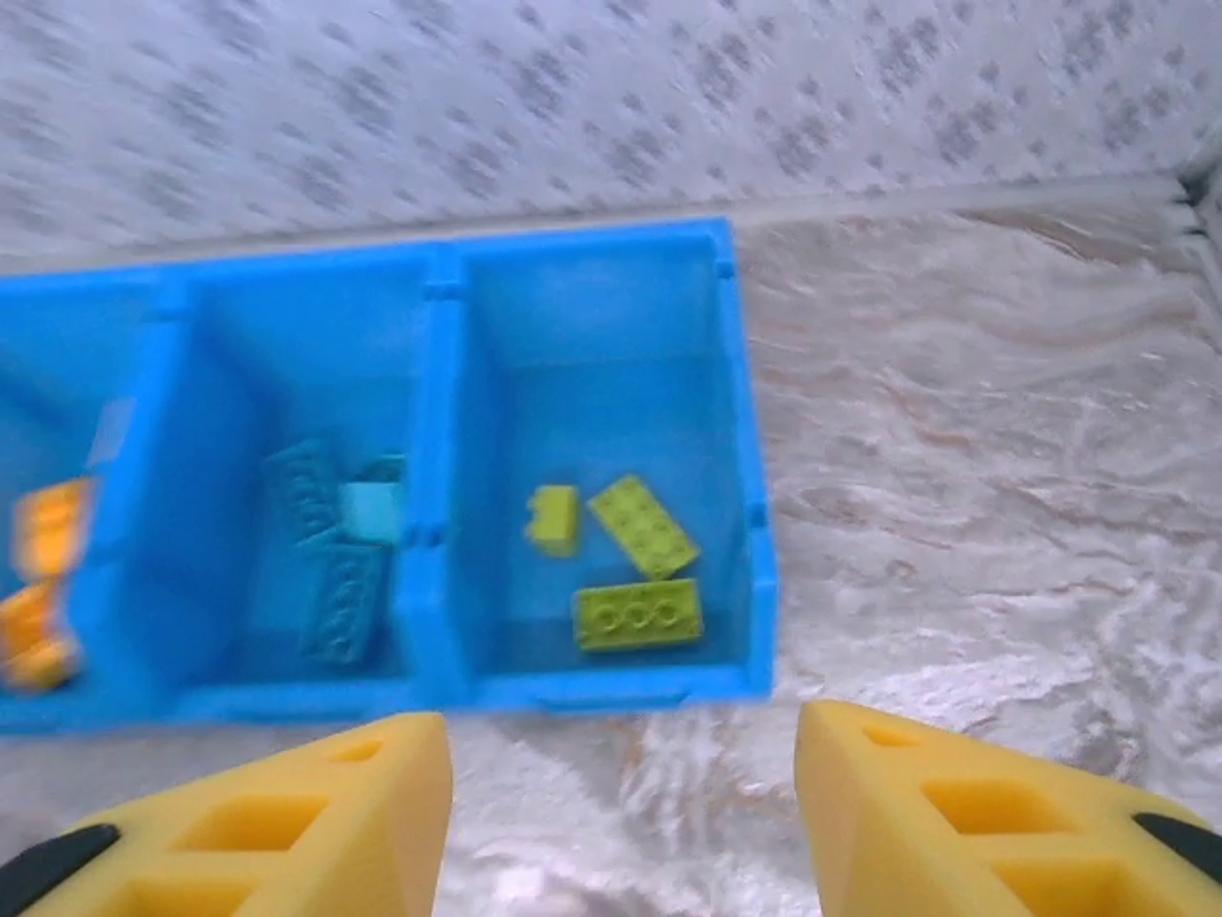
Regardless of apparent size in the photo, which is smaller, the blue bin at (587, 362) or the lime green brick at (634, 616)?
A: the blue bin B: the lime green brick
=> B
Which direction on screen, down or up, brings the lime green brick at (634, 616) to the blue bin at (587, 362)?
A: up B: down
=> A
